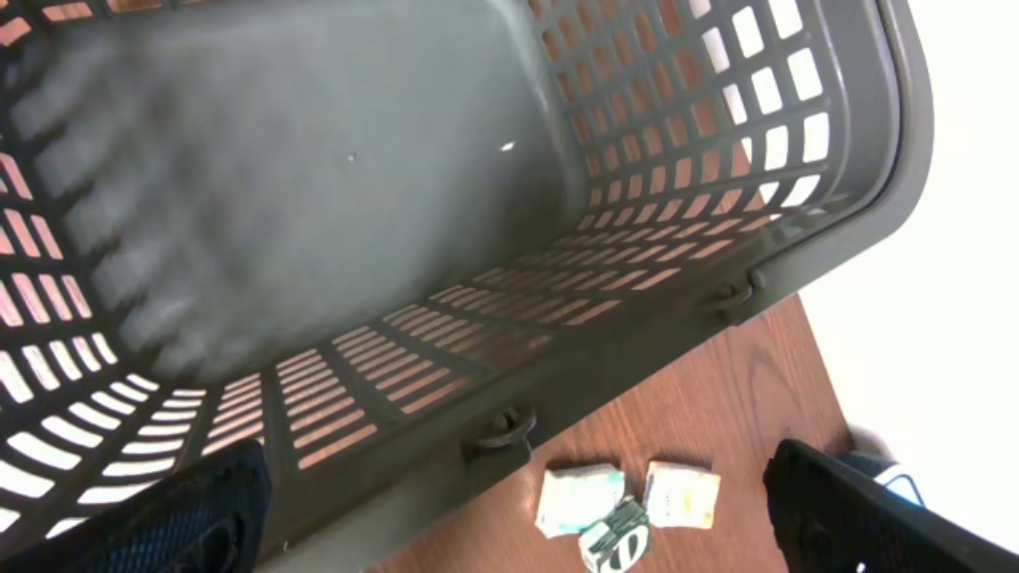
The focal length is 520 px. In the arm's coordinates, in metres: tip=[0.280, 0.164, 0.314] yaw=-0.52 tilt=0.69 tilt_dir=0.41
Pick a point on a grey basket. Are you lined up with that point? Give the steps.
Grey basket: at (398, 207)
Going straight down, the gripper lands at: (319, 362)
Error right in the picture: about 0.052 m
Error up in the picture: about 0.117 m
Picture right, in the arm's axes = (cos(yaw), sin(yaw)) = (cos(-0.52), sin(-0.52)) = (0.868, -0.497)
Picture up, in the arm's axes = (-sin(yaw), cos(yaw)) = (0.497, 0.868)
Move = error right * picture right + error up * picture up = 0.052 * (0.868, -0.497) + 0.117 * (0.497, 0.868) = (0.103, 0.076) m
Target = tip + move = (0.280, 0.164) + (0.103, 0.076) = (0.383, 0.240) m
Distance to move = sqrt(0.103^2 + 0.076^2) = 0.128 m
Lined up (within 0.02 m)? 0.128 >= 0.02, so no
